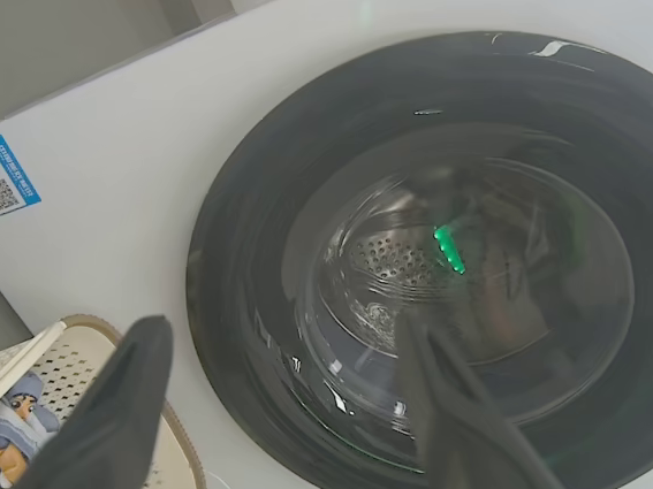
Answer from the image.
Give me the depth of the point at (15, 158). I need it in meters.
approximately 0.493 m

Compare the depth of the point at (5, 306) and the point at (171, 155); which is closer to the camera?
the point at (171, 155)

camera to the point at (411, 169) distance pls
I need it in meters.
approximately 0.470 m

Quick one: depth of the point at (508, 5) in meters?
approximately 0.393 m

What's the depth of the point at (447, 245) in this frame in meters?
approximately 0.537 m

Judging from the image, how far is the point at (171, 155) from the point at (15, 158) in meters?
approximately 0.146 m

